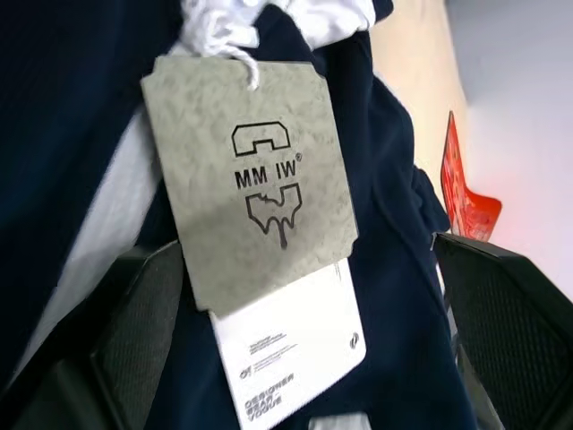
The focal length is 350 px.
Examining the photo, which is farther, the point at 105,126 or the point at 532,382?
the point at 105,126

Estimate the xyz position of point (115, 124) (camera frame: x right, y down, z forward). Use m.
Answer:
(-0.042, -0.022, 0.088)

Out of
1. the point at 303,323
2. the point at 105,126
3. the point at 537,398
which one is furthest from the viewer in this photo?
the point at 303,323

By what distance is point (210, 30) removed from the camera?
0.104 metres

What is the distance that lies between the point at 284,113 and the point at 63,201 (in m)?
0.070

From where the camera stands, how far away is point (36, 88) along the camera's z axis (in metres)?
0.074

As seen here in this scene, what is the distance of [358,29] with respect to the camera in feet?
0.554

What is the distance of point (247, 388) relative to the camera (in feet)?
0.354

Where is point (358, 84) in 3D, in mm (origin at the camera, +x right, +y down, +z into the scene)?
(36, -61, 165)

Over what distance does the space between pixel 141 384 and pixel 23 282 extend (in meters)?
0.034

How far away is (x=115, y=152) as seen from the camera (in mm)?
88

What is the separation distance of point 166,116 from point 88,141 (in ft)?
0.066

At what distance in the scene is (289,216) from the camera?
0.117 meters

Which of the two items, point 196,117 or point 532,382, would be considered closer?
point 532,382

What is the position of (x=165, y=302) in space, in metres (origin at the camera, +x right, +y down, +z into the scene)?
(-0.027, 0.020, 0.081)

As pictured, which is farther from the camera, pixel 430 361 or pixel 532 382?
pixel 430 361

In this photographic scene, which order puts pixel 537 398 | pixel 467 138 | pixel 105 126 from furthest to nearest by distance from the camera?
pixel 467 138 > pixel 105 126 > pixel 537 398

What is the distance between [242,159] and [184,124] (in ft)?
0.064

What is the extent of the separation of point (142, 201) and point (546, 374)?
94 mm

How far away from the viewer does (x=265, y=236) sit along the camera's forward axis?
0.111 m

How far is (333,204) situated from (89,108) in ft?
0.273

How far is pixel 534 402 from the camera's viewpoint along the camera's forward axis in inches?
2.45

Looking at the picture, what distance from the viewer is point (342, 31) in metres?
0.159
